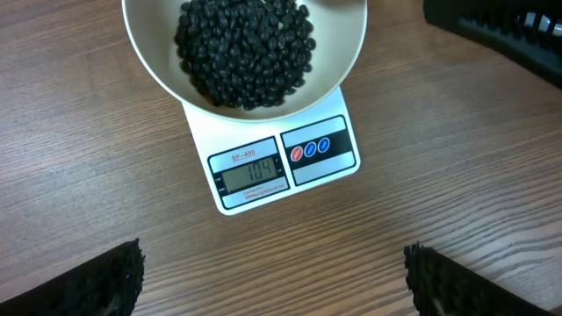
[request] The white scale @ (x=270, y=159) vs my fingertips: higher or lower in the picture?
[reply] higher
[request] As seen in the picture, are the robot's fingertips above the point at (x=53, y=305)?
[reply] yes
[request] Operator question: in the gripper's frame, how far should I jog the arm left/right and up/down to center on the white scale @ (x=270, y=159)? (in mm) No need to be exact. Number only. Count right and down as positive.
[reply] -12, 51
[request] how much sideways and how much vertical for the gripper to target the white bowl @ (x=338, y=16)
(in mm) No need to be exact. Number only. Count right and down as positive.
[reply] 47, -75
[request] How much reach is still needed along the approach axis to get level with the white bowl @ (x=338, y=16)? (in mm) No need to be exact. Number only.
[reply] 192
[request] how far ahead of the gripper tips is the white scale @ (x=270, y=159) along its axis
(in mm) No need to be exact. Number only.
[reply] 180
